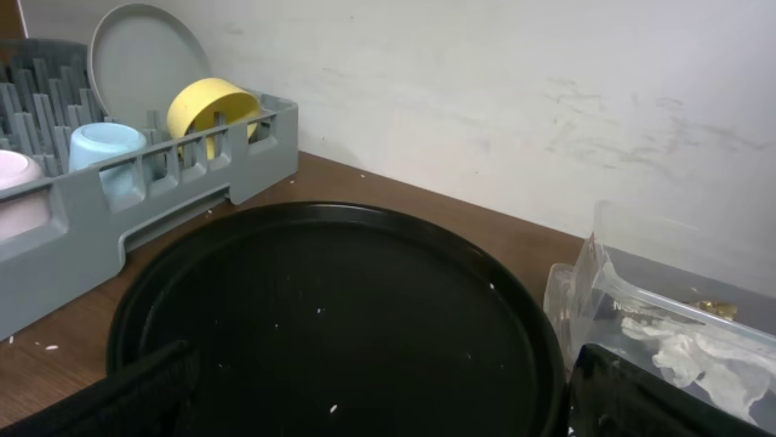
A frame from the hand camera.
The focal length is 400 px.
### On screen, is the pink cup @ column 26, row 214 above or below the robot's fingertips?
Above

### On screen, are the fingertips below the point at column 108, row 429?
No

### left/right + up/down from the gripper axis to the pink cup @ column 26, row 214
Left: 25.8 cm, then down: 4.3 cm

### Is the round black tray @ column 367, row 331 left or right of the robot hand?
Left

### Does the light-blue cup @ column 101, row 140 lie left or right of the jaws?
Left

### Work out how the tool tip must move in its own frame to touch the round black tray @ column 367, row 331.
Left: 1.6 cm, then down: 15.9 cm, then forward: 19.6 cm

